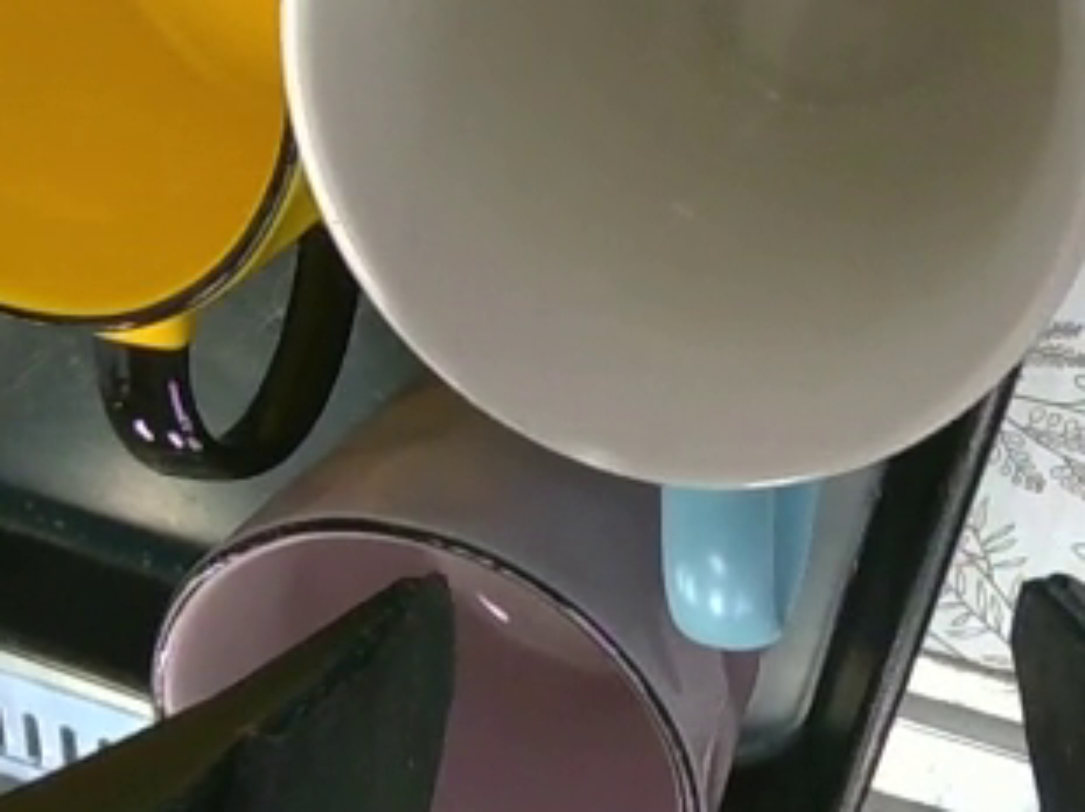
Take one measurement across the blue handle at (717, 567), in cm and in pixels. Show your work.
Actual size ≈ 1.8 cm
Opposite edges: (663, 567), (806, 567)
Size in pixels = 806 - 663 = 143 px
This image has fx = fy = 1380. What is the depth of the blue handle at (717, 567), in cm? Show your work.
Depth = focal length · actual size / size in pixels = 1380 · 1.8 / 143 = 17.4 cm
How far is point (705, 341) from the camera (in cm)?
15.7
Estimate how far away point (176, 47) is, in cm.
23.9
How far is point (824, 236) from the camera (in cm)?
17.5
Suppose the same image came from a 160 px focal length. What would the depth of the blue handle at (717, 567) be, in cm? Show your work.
Depth = focal length · actual size / size in pixels = 160 · 1.8 / 143 = 2.0 cm
